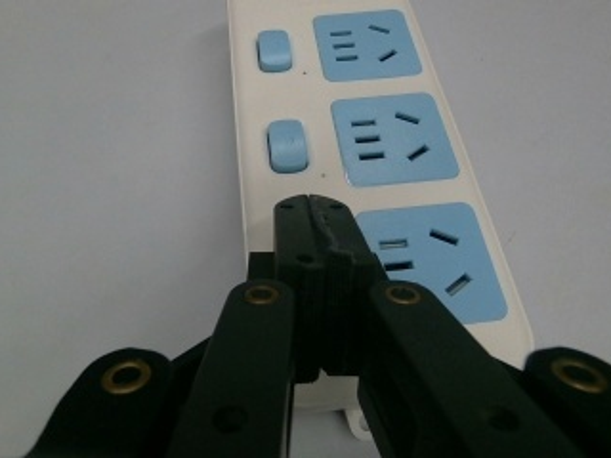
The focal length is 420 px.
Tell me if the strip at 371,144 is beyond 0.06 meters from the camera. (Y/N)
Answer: Y.
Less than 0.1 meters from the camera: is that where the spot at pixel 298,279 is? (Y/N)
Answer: Y.
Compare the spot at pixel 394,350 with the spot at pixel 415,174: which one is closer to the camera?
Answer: The closer one is the spot at pixel 394,350.
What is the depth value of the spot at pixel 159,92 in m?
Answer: Roughly 0.172 meters.
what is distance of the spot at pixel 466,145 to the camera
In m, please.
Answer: Maybe 0.166 meters.
